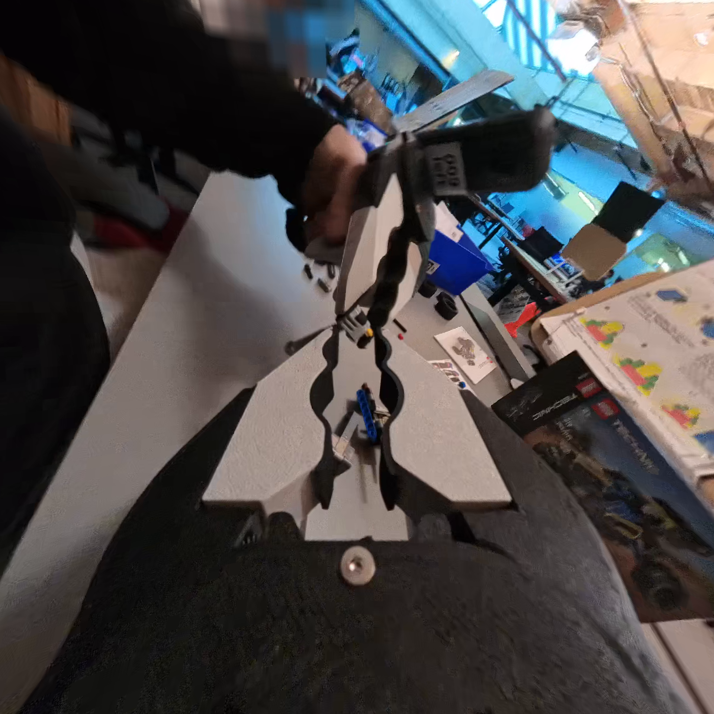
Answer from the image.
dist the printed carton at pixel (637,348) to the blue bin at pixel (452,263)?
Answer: 0.353 meters
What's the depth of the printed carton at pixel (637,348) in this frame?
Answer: 0.445 meters
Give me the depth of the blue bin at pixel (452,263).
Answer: 0.654 meters
